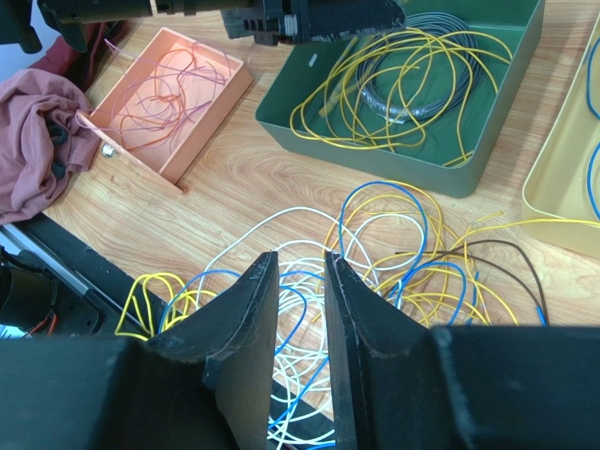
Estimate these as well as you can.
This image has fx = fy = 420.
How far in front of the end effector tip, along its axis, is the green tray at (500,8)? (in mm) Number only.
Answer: 299
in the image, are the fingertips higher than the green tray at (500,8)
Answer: no
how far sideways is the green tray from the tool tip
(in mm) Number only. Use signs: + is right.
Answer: 180
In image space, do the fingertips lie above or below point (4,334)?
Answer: above
